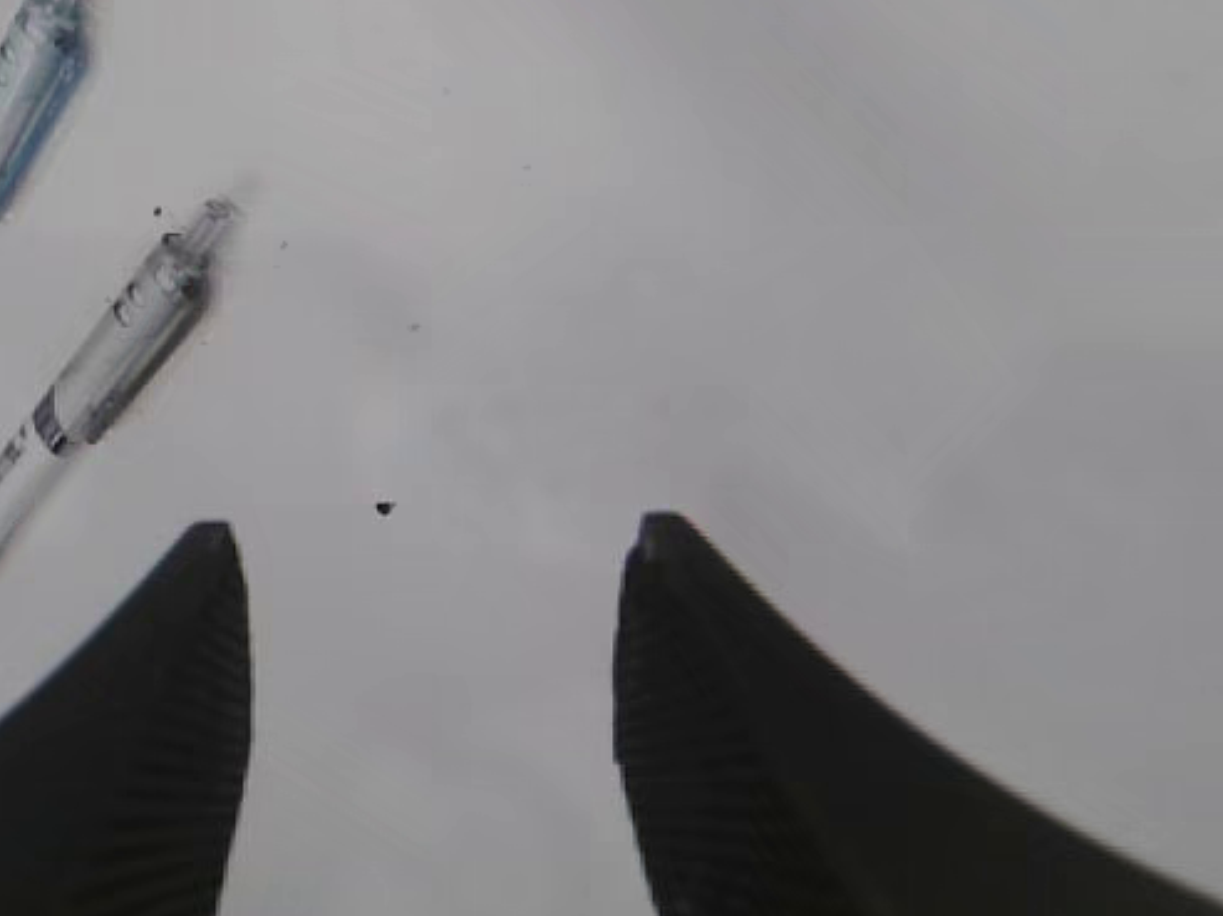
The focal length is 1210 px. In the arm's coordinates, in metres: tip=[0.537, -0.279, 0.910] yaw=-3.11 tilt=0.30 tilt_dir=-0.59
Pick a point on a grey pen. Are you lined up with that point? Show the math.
Grey pen: at (38, 65)
Going straight down, the gripper lands at: (563, 276)
Gap right in the image ≈ -0.109 m
Gap up in the image ≈ 0.038 m
Image right, in the arm's axes = (cos(yaw), sin(yaw)) = (cos(-3.11), sin(-3.11)) = (-1.000, -0.032)
Image up, in the arm's axes = (-sin(yaw), cos(yaw)) = (0.032, -1.000)
Move = gap right · image right + gap up · image up = -0.109 · (-1.000, -0.032) + 0.038 · (0.032, -1.000) = (0.110, -0.035) m
Goal = tip + move = (0.537, -0.279) + (0.110, -0.035) = (0.647, -0.314) m
Length of the move = √(0.110² + (-0.035)²) = 0.115 m
Lined up (within 0.02 m)? 0.115 ≥ 0.02, so no
